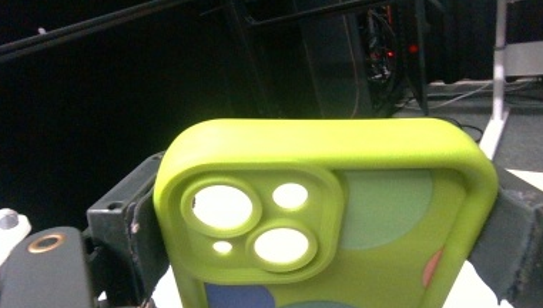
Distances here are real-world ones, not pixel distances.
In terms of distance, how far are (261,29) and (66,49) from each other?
77.5 cm

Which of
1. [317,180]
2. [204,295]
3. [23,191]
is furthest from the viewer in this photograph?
[23,191]

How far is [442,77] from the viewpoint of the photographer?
2.05m

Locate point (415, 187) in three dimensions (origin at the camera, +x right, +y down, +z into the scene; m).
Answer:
(0.031, 0.007, 0.066)

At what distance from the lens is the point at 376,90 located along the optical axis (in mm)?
1794

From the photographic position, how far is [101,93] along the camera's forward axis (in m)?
1.08

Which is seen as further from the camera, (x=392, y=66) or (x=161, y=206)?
(x=392, y=66)

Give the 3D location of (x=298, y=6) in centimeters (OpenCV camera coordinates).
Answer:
(11.2, -60.6, 125.2)

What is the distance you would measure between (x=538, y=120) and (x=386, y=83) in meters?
0.77

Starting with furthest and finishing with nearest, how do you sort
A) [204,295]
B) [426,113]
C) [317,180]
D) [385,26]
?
[385,26] → [426,113] → [204,295] → [317,180]

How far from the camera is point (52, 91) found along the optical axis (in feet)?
3.17

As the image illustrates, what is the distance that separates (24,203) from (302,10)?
3.887ft

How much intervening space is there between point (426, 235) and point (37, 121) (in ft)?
3.79

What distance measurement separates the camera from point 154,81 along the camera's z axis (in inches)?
48.67

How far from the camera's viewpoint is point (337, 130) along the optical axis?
7.4 cm

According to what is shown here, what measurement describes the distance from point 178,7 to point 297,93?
26.30 inches

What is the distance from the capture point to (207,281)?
0.279ft

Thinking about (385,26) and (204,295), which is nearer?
(204,295)

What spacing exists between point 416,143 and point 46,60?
1.17 meters

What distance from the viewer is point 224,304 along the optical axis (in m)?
0.09

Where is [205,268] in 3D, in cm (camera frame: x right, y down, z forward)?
(-1.7, 3.1, 8.4)

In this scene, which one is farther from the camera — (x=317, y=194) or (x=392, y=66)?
(x=392, y=66)

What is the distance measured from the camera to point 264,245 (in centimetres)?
7.9
